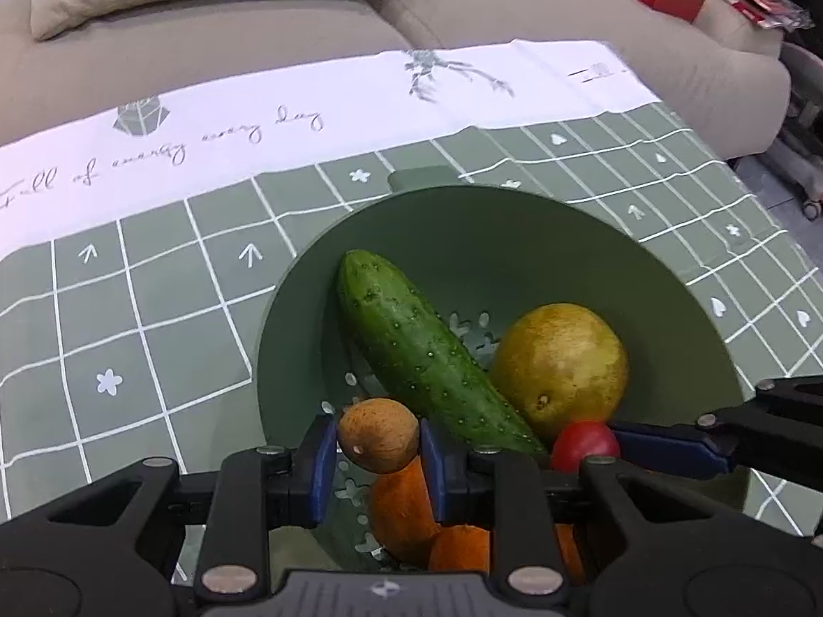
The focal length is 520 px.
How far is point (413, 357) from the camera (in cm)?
20.1
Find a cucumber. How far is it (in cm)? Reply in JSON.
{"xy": [410, 350], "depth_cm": 20.1}
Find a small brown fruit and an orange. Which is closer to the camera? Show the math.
Small brown fruit: pixel (380, 431), depth: about 14.3 cm
Orange: pixel (403, 526), depth: about 17.9 cm
Depths: 14.3 < 17.9
Answer: small brown fruit
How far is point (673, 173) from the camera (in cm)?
41.1
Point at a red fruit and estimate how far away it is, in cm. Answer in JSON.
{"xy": [585, 437], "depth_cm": 17.5}
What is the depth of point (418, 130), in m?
0.395
